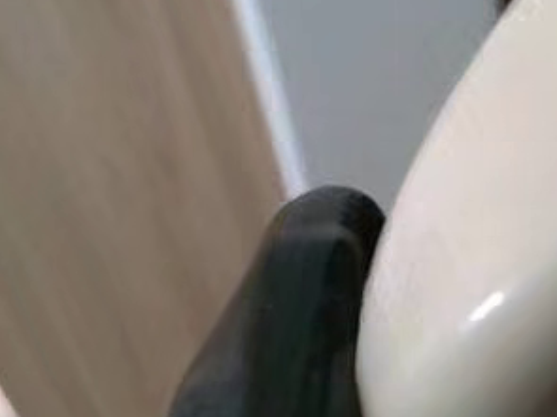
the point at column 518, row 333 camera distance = 7 centimeters
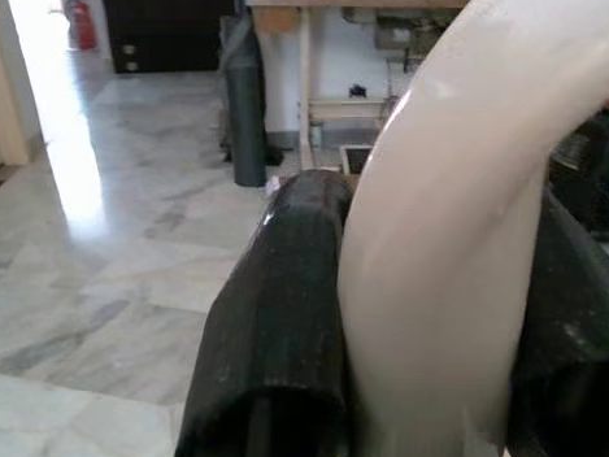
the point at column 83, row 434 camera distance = 103 centimeters
